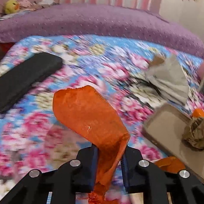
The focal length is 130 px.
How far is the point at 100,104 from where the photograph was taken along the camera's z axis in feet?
0.364

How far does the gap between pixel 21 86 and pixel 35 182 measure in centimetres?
16.5

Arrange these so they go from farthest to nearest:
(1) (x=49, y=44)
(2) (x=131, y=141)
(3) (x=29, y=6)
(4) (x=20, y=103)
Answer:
(3) (x=29, y=6) → (1) (x=49, y=44) → (4) (x=20, y=103) → (2) (x=131, y=141)

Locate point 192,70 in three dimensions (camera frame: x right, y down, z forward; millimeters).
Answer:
(243, -88, 294)

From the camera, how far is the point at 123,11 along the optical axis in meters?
1.107

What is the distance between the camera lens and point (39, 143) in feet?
0.439

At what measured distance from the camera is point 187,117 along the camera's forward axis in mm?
172

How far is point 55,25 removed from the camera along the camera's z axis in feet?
2.507

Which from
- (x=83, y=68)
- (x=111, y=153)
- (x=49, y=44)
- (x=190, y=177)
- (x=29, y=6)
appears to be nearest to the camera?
(x=190, y=177)

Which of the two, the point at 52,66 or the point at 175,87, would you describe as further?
the point at 52,66

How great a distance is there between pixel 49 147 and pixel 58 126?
0.029 metres

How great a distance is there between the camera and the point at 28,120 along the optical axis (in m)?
0.153

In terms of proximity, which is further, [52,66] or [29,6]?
[29,6]

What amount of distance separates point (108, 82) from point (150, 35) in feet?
2.549

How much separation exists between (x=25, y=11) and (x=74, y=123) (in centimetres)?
186.8

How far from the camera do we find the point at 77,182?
6.3 cm

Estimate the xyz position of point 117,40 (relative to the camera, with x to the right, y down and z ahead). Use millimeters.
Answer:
(42, -168, 338)

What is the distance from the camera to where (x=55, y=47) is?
0.293 meters

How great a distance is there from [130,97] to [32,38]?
13.70 inches

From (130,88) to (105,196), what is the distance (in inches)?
6.53

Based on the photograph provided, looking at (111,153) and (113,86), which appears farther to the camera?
(113,86)

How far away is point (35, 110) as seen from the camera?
0.539 feet

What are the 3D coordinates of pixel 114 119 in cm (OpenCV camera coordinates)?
(1.0, 1.4, 10.6)
